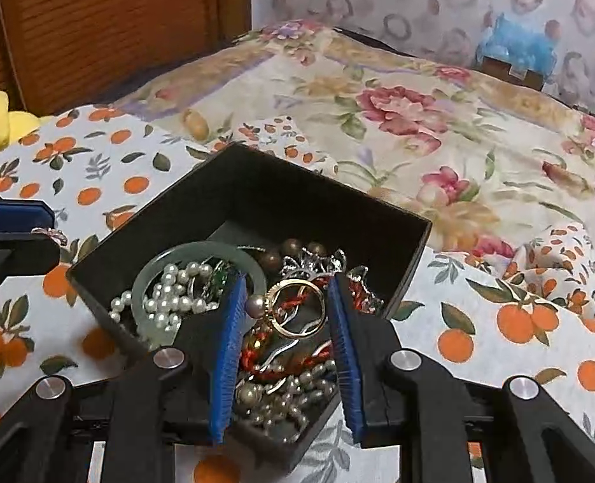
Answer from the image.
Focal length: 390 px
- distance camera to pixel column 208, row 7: 43.3 inches.
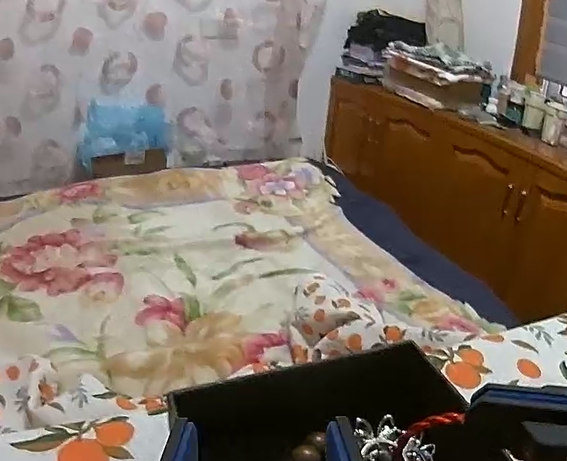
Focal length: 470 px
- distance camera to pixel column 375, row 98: 77.9 inches.
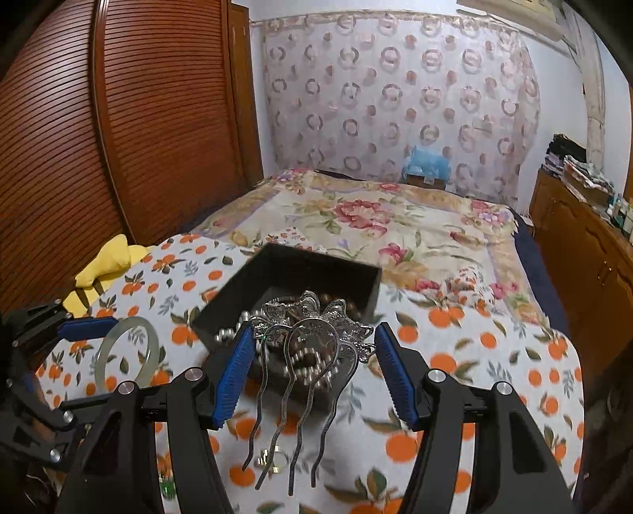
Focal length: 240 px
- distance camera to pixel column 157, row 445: 5.5 inches.
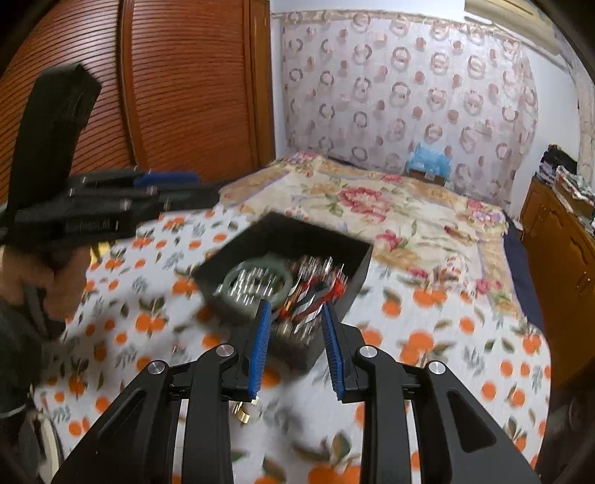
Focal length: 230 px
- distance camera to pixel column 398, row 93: 54.8 inches.
